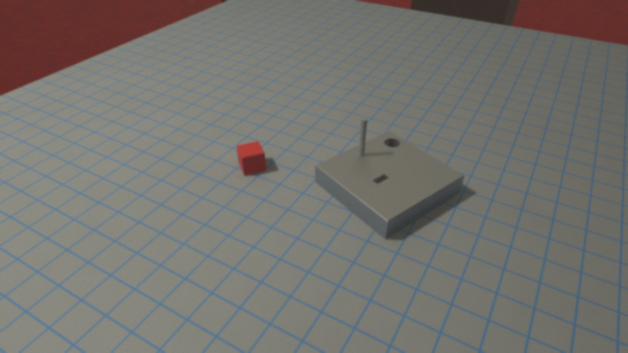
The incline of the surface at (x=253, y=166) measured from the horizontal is 90°.
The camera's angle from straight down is 52°.
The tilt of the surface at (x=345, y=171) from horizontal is 0°.
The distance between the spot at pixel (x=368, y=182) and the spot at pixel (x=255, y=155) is 10 centimeters.
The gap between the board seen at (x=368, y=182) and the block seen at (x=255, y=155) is 4 centimeters.
